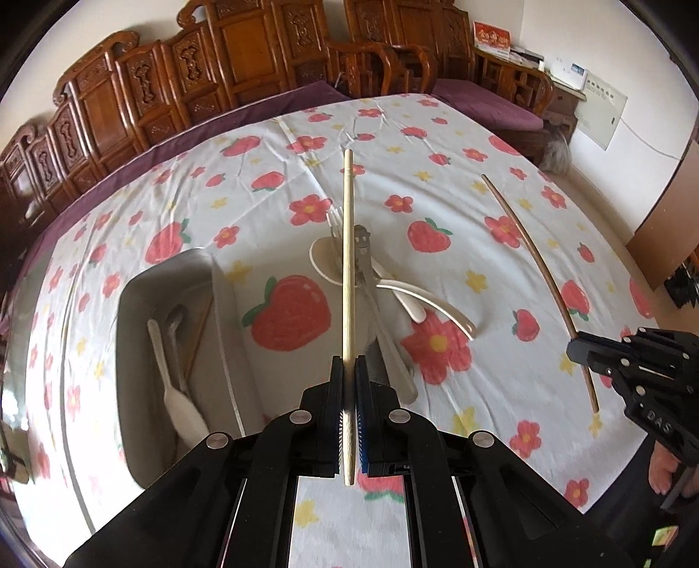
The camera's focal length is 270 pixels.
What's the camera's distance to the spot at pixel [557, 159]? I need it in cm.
109.2 cm.

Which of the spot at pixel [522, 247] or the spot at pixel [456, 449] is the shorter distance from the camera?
The spot at pixel [456, 449].

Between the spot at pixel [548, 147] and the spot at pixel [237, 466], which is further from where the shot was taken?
The spot at pixel [548, 147].

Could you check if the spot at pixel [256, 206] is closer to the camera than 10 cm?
No.

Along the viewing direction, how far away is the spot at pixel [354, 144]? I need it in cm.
39.3 cm.

